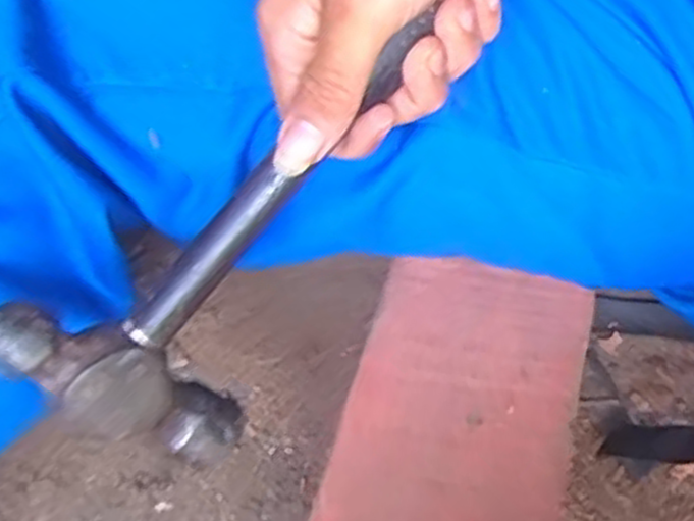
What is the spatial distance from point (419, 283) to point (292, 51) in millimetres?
138

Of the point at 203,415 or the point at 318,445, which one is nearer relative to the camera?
the point at 203,415

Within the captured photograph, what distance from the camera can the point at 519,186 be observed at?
32.8cm

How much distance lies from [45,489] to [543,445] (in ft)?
0.743

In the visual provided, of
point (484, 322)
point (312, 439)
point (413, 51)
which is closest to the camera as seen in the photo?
point (413, 51)

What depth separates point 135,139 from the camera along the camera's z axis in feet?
1.102

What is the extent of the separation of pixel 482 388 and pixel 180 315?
5.08 inches

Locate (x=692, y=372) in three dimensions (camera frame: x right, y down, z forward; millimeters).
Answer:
(176, 58, 395)

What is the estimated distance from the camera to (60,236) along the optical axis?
1.132 feet

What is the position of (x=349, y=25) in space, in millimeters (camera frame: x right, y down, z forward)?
(1, -78, 267)

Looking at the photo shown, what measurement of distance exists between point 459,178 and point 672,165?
3.45 inches

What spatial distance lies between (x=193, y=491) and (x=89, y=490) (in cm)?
4.6

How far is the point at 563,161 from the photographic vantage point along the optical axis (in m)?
0.321

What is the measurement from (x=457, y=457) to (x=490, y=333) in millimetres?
58

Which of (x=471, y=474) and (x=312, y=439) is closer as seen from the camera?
(x=471, y=474)

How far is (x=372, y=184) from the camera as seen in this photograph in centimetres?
33.0

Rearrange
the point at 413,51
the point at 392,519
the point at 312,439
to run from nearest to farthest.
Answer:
the point at 413,51, the point at 392,519, the point at 312,439

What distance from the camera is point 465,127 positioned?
31.9cm

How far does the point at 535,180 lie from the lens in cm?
32.6

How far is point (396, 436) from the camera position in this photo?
1.114 feet

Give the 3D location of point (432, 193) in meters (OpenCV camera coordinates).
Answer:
(0.036, -0.028, 0.335)

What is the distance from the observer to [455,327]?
1.199 feet

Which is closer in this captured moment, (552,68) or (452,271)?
(552,68)
